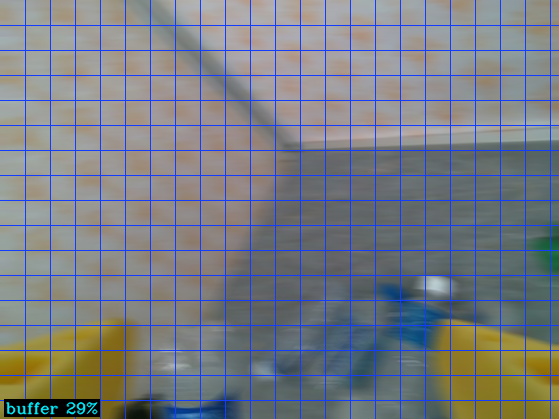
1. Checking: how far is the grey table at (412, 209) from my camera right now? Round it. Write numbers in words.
twenty-one inches
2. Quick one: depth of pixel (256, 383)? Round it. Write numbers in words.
twenty-two inches
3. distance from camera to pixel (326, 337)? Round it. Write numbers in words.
twenty inches
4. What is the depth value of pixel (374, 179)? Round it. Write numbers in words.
twenty-five inches
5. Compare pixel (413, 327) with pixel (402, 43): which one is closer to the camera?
pixel (413, 327)
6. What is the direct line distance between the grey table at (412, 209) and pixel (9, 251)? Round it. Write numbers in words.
twenty-six inches
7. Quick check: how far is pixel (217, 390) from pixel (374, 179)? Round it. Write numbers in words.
nineteen inches
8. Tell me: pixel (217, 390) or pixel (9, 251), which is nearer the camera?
pixel (217, 390)
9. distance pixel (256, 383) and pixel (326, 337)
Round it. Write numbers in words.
six inches
